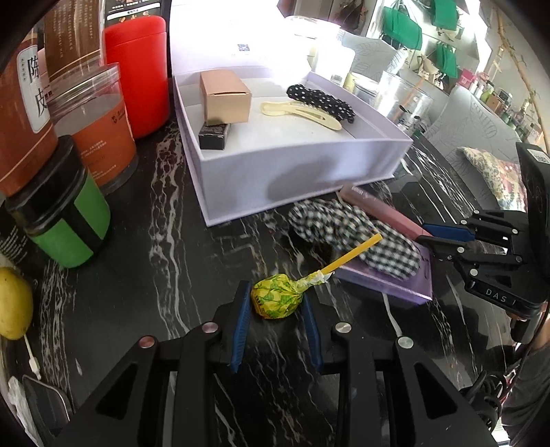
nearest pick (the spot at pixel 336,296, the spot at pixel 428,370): the spot at pixel 428,370
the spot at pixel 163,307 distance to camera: 0.114 m
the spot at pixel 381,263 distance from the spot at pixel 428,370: 0.084 m
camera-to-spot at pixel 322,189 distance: 0.184 m
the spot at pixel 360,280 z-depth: 0.139 m
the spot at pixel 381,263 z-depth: 0.124 m
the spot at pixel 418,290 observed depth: 0.128 m
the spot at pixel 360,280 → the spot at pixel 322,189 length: 0.088 m
